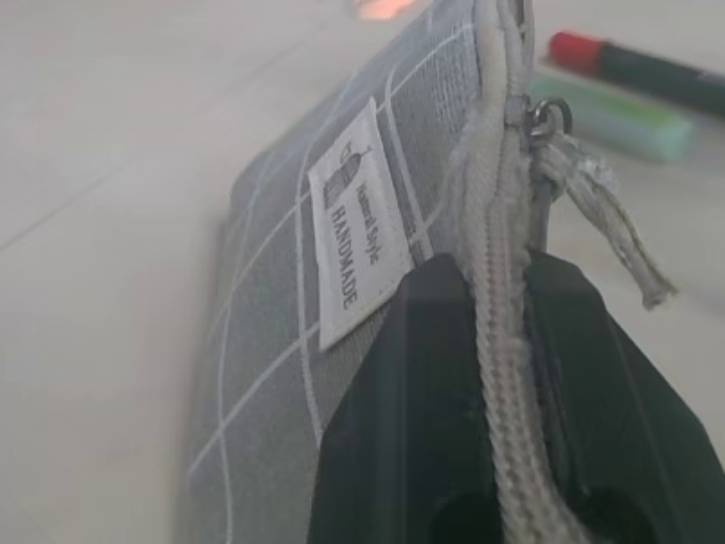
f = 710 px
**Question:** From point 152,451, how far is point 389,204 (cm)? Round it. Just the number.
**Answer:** 10

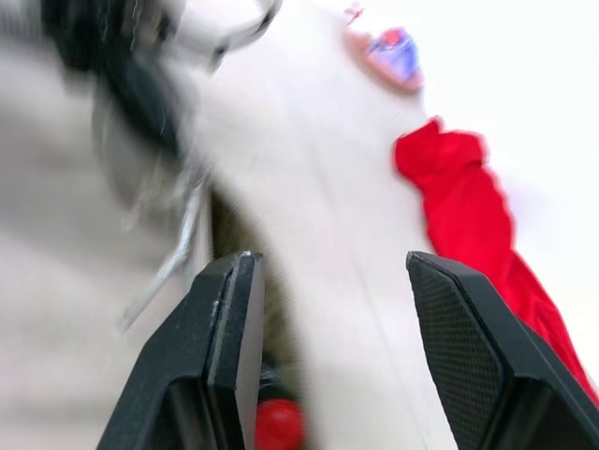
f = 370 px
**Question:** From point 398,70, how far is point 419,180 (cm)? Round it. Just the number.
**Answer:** 33

